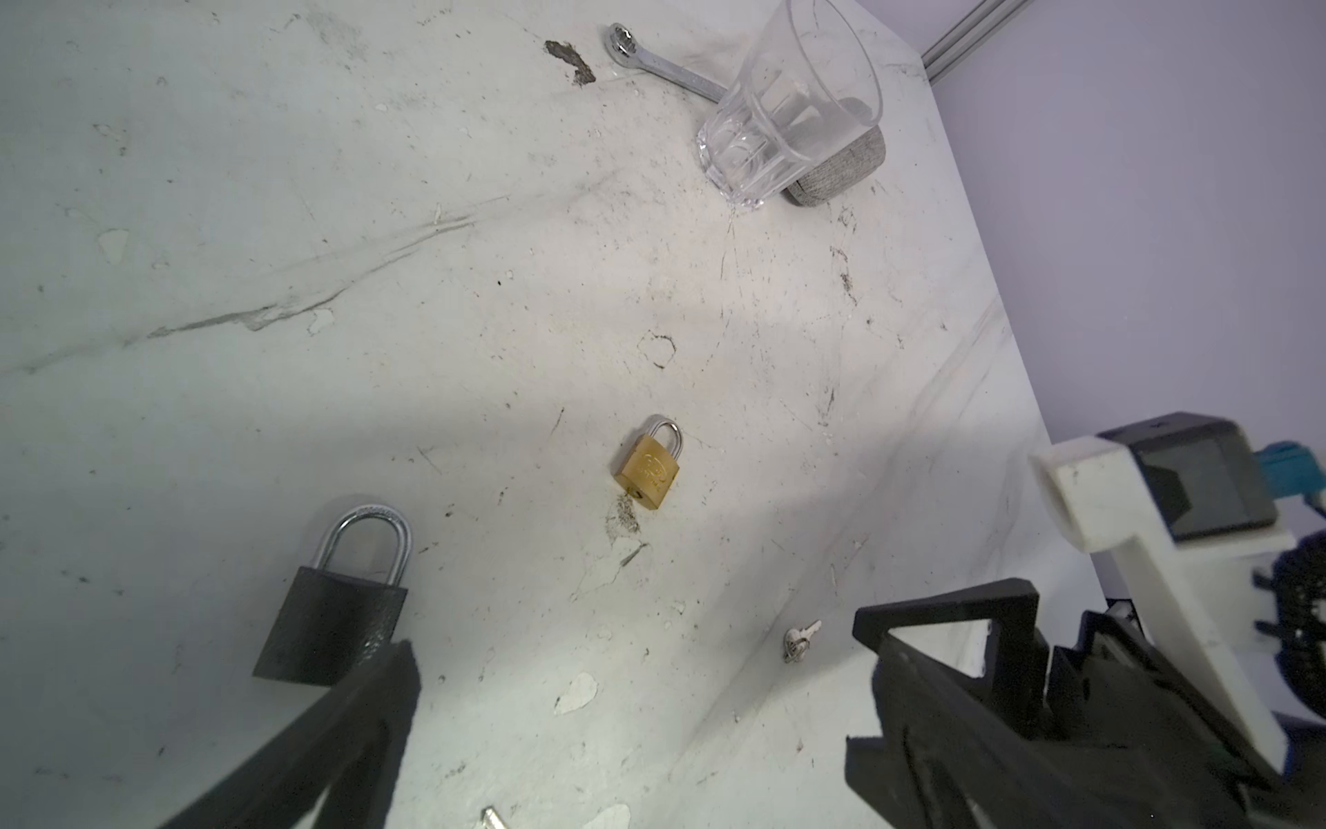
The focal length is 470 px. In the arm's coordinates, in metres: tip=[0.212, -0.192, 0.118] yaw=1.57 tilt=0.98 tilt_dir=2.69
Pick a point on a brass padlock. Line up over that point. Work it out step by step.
Brass padlock: pixel (646, 473)
Spot straight below the gripper: (496, 647)
Error right in the image ≈ 0.056 m
Error up in the image ≈ 0.066 m
Image right, in the arm's axes = (cos(yaw), sin(yaw)) = (cos(1.57), sin(1.57)) = (0.001, 1.000)
Image up, in the arm's axes = (-sin(yaw), cos(yaw)) = (-1.000, 0.001)
Move = error right * image right + error up * image up = 0.056 * (0.001, 1.000) + 0.066 * (-1.000, 0.001) = (-0.066, 0.056) m
Target = tip + move = (0.212, -0.192) + (-0.066, 0.056) = (0.146, -0.136) m
Distance to move = sqrt((-0.066)^2 + 0.056^2) = 0.087 m
Lined up before moving (within 0.02 m)? 0.087 >= 0.02, so no
